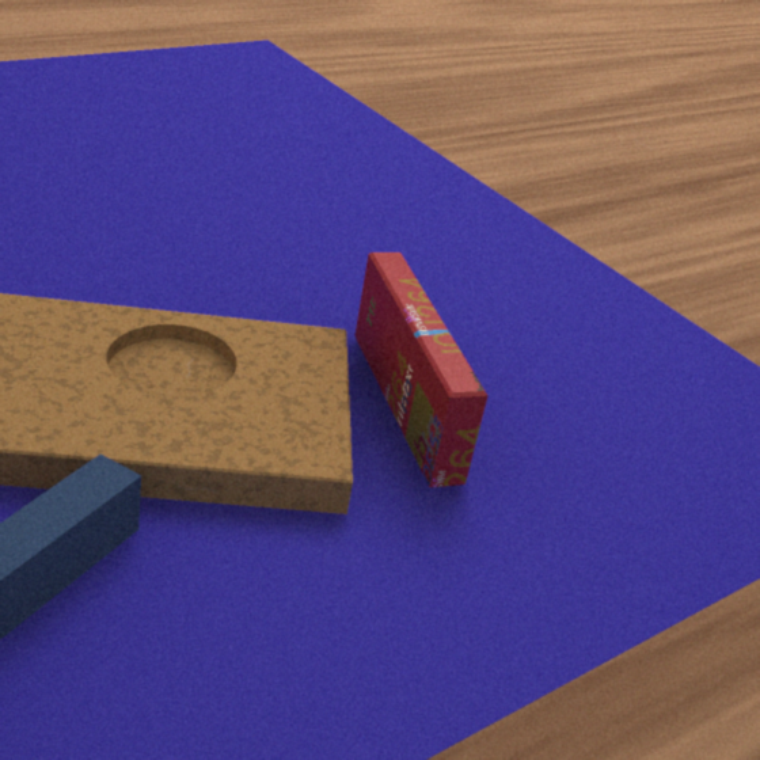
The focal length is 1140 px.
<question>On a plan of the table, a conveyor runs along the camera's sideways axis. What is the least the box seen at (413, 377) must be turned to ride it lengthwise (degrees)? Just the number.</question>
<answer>73</answer>
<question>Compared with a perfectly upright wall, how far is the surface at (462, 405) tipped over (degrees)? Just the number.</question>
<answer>0</answer>
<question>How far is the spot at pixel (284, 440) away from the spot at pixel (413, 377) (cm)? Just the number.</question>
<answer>3.5</answer>
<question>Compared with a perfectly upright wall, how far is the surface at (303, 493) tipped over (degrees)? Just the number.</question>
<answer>0</answer>
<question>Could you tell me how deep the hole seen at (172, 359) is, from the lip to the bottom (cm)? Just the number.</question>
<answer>0.4</answer>
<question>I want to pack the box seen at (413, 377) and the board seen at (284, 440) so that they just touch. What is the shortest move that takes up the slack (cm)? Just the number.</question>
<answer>0.6</answer>
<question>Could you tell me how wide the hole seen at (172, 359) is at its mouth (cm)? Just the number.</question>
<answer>3.1</answer>
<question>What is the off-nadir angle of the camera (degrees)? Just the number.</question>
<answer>56</answer>
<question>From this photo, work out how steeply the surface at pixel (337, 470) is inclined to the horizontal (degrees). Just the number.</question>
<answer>0</answer>
